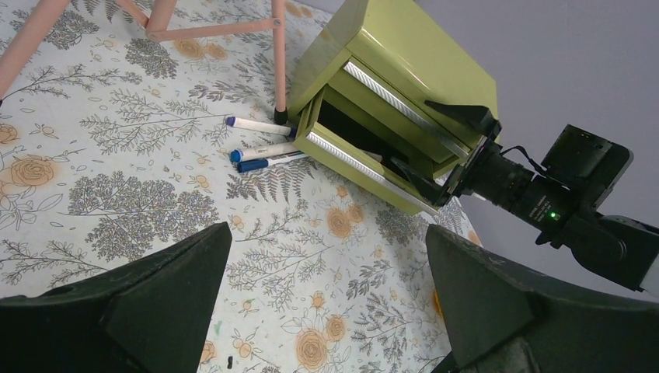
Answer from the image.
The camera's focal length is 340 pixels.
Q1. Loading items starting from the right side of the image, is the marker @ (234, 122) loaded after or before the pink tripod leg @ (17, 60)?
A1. before

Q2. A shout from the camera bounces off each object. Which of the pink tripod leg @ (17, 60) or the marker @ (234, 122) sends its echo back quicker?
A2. the pink tripod leg

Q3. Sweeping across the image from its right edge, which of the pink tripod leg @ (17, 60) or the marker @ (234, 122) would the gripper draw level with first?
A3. the marker

